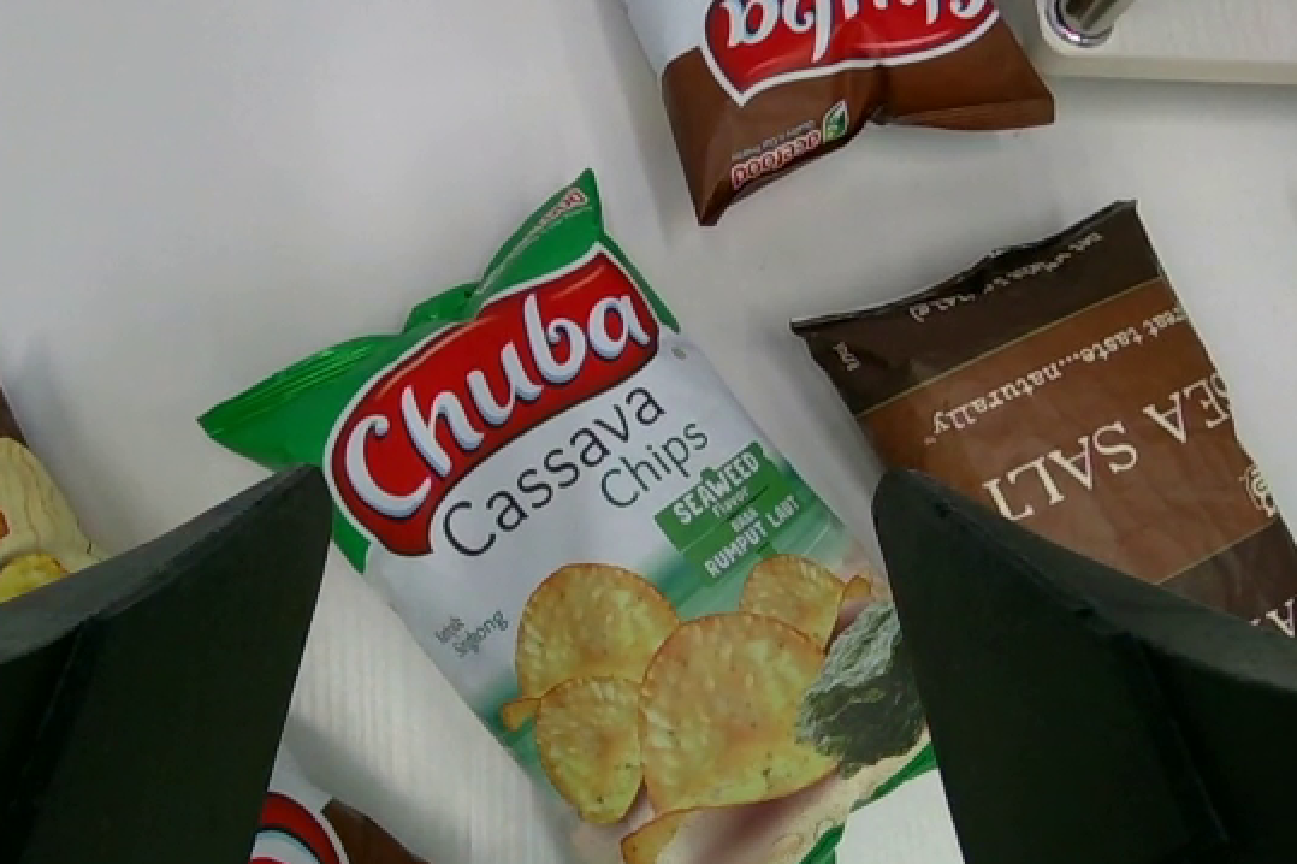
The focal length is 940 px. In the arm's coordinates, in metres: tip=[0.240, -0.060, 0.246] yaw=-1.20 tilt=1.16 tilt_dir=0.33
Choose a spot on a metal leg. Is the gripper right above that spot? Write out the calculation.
Metal leg: pixel (1086, 10)
Spot straight below the gripper: (563, 571)
Error right in the picture ≈ 0.214 m
Error up in the picture ≈ 0.235 m
Picture right, in the arm's axes = (cos(yaw), sin(yaw)) = (cos(-1.20), sin(-1.20)) = (0.362, -0.932)
Picture up, in the arm's axes = (-sin(yaw), cos(yaw)) = (0.932, 0.362)
Move = error right × picture right + error up × picture up = 0.214 × (0.362, -0.932) + 0.235 × (0.932, 0.362) = (0.296, -0.114) m
Target = tip + move = (0.240, -0.060) + (0.296, -0.114) = (0.536, -0.174) m
Length of the move = √(0.296² + (-0.114)²) = 0.317 m
Lined up (within 0.02 m)? 0.317 ≥ 0.02, so no
